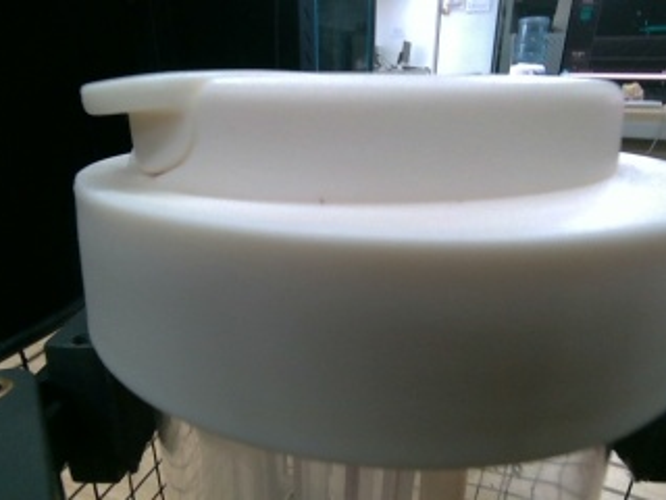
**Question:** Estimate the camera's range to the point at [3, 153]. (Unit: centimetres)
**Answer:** I'd say 95.0 cm.

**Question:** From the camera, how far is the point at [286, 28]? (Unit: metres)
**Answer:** Roughly 1.107 m from the viewpoint.

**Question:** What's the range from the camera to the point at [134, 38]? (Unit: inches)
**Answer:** 45.6 in from the camera.

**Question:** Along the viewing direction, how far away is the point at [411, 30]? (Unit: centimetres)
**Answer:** It's about 441.4 cm away.

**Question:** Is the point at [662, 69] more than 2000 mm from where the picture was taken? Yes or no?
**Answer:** no

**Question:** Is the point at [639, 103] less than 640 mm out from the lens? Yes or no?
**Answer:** no

